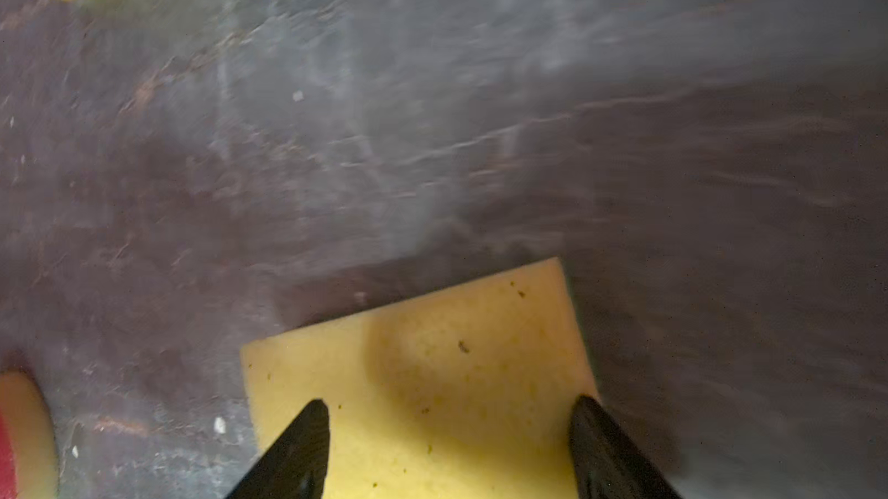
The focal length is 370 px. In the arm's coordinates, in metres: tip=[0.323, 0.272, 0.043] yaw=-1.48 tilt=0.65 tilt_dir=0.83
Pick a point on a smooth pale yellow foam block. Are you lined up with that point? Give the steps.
Smooth pale yellow foam block: at (449, 379)
Where the gripper would land if it went straight down: (453, 406)
Offset right in the image ≈ -0.001 m
Offset up in the image ≈ 0.007 m
Image right, in the arm's axes = (cos(yaw), sin(yaw)) = (cos(-1.48), sin(-1.48)) = (0.091, -0.996)
Image up, in the arm's axes = (-sin(yaw), cos(yaw)) = (0.996, 0.091)
Move = offset right × image right + offset up × image up = -0.001 × (0.091, -0.996) + 0.007 × (0.996, 0.091) = (0.007, 0.002) m
New position = tip + move = (0.323, 0.272) + (0.007, 0.002) = (0.330, 0.274) m
Distance to move = √(0.007² + 0.002²) = 0.007 m
Lined up (within 0.02 m)? 0.007 < 0.02, so yes
